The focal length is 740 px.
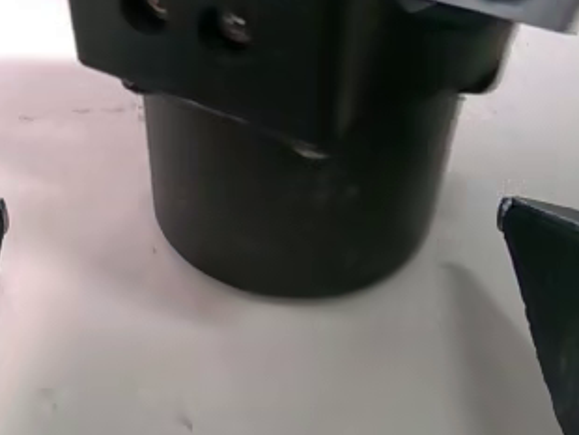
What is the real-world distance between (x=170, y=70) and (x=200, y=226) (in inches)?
1.27

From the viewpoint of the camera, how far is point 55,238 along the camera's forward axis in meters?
0.116

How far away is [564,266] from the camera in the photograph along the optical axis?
0.089 metres

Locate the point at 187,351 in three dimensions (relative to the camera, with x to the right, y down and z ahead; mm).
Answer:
(-14, 18, 102)

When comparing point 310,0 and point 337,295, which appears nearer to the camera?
point 310,0

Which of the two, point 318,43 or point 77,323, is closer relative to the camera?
point 318,43

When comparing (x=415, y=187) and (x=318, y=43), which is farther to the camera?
(x=415, y=187)

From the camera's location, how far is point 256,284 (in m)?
0.109

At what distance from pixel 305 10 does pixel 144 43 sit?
0.81 inches

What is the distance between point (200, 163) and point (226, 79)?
0.024 m

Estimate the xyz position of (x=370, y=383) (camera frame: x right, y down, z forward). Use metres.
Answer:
(0.010, 0.022, 0.101)

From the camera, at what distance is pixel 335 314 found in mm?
109

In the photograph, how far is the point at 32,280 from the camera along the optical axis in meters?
0.109

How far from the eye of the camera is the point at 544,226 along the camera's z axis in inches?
3.69

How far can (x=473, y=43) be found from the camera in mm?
85

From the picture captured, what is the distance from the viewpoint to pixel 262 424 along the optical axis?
0.095 metres

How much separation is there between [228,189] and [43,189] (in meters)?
0.042

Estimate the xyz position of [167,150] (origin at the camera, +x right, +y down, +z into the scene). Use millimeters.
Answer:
(-17, -10, 103)

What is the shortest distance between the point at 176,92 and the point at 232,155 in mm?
14

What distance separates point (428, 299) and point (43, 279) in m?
0.057

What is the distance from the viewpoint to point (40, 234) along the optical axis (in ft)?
0.379
